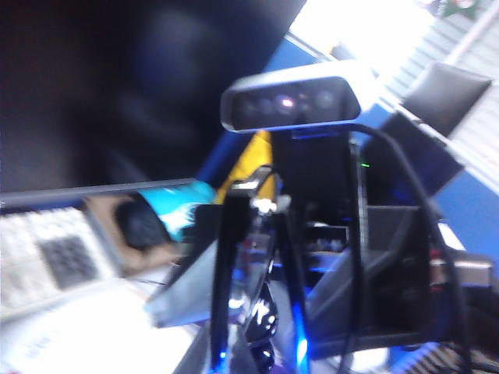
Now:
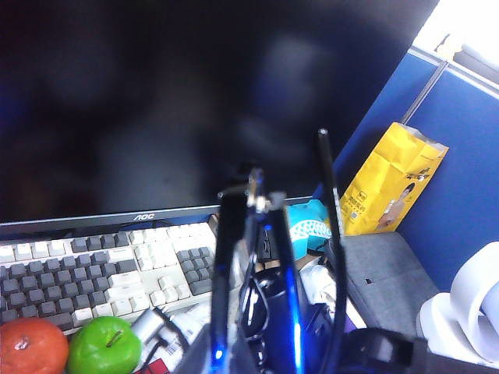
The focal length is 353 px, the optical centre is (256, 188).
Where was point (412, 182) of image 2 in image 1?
hidden
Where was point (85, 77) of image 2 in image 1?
out of view
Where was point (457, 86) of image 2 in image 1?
hidden
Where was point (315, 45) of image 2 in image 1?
[201, 19]
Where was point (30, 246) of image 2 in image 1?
out of view
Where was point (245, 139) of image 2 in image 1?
[122, 116]
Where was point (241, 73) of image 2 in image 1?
[115, 39]
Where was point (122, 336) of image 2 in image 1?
out of view
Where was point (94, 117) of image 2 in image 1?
out of view
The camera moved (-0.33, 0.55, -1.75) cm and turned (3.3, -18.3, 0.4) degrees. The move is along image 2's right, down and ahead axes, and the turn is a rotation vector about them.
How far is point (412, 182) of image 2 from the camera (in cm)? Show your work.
In image 1: hidden, so can't triangulate
Depth ~ 74.3 cm
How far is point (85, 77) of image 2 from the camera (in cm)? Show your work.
In image 1: out of view, so can't triangulate
Depth ~ 27.3 cm
